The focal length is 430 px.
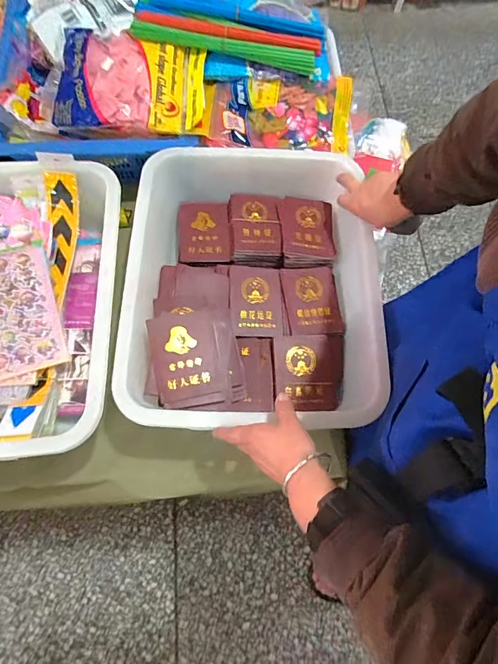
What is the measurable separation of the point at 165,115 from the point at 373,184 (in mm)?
375

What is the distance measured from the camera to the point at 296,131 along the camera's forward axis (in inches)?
28.92

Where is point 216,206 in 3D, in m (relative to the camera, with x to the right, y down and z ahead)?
(-0.059, -0.228, 0.775)

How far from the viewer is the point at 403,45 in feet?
5.927

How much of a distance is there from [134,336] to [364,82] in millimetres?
1607

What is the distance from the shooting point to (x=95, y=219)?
2.528 feet

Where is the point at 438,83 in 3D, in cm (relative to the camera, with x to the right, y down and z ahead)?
(77.6, -101.4, 174.0)

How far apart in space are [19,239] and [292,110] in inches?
20.15

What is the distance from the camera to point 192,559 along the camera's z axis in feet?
3.609

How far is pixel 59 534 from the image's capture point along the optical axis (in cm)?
111.9

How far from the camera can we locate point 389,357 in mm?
573

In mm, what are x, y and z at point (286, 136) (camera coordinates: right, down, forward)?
(65, -337, 734)

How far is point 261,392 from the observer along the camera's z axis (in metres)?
0.638

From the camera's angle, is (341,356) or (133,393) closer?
(133,393)

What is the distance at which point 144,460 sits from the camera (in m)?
0.646

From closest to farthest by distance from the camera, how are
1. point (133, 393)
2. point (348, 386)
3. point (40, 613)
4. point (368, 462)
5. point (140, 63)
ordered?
point (368, 462), point (133, 393), point (348, 386), point (140, 63), point (40, 613)

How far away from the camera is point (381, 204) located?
601 millimetres

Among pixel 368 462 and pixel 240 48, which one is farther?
pixel 240 48

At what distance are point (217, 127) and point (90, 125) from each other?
21.9cm

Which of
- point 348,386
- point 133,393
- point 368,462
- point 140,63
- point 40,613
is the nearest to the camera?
point 368,462

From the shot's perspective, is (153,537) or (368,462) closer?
(368,462)

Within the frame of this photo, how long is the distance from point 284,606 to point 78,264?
3.095 ft

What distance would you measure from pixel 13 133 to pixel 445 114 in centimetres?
157.9
